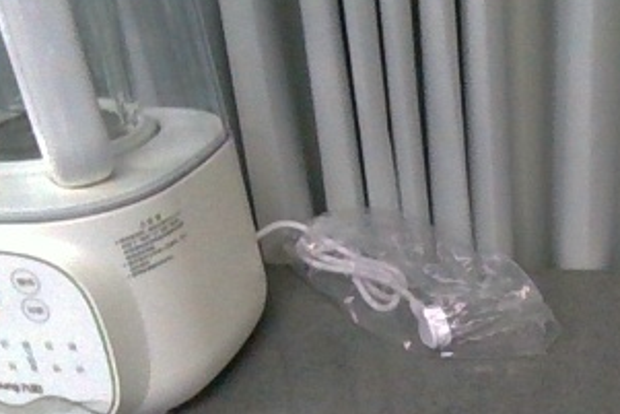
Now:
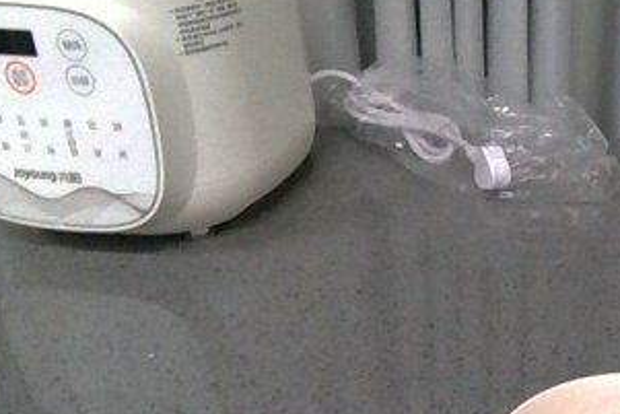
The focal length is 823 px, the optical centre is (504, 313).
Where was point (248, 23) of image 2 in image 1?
[191, 232]
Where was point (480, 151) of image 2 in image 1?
[423, 311]
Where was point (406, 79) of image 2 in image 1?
[354, 226]
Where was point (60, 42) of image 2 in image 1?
[15, 279]
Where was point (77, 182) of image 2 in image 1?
[38, 392]
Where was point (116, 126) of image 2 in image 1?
[71, 346]
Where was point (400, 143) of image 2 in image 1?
[350, 290]
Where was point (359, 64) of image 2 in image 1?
[310, 207]
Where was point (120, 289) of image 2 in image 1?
out of view
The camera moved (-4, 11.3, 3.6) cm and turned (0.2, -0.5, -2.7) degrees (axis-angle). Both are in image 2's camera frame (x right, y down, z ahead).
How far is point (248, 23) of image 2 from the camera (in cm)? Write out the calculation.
Same point in image 1: (191, 232)
Lens distortion: small
With the camera's turn undone = (191, 232) rotated by (-0.2, 0.5, 2.7) degrees = (203, 221)
Parallax in y = 221 - 23 = 198 px
Pixels from centre = 221 - 313 = -92 px
Depth = (focal length * move down - pixels from centre * move ahead) / parallax = (823 * 11.3 - (-92) * 3.6) / 198 = (9299.9 - (-331.2)) / 198 = 9631.1 / 198 = 48.6 cm
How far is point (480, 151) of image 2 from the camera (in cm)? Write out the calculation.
Same point in image 1: (423, 311)
Lens distortion: small
With the camera's turn undone = (423, 311) rotated by (-0.2, 0.5, 2.7) degrees = (430, 310)
Parallax in y = 310 - 151 = 159 px
Pixels from centre = 310 - 313 = -3 px
Depth = (focal length * move down - pixels from centre * move ahead) / parallax = (823 * 11.3 - (-3) * 3.6) / 159 = (9299.9 - (-10.8)) / 159 = 9310.7 / 159 = 58.6 cm
